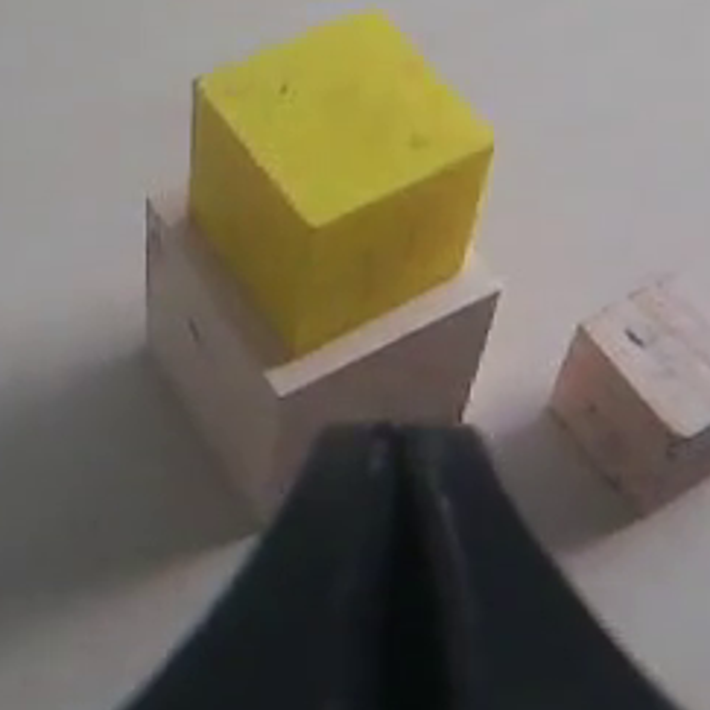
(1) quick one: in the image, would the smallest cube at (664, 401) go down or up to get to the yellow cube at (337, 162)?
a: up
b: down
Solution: a: up
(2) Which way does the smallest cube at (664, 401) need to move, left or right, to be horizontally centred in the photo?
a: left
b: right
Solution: a: left
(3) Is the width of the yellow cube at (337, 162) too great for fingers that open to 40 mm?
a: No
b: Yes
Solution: b: Yes
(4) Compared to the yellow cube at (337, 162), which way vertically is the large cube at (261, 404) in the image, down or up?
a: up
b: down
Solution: b: down
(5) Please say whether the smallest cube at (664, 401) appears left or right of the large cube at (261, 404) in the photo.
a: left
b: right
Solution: b: right
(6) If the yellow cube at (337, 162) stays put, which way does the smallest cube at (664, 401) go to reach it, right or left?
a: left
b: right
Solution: a: left
